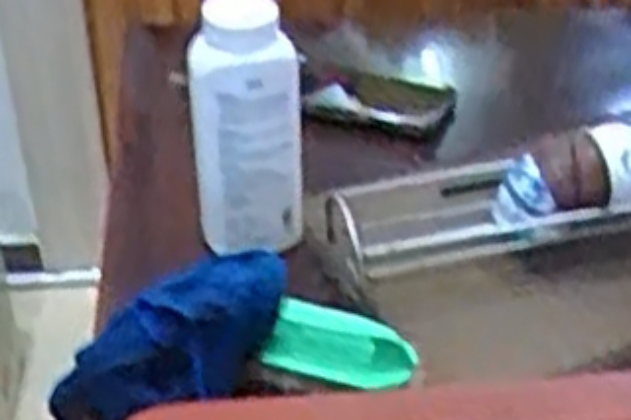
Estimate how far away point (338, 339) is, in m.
0.825
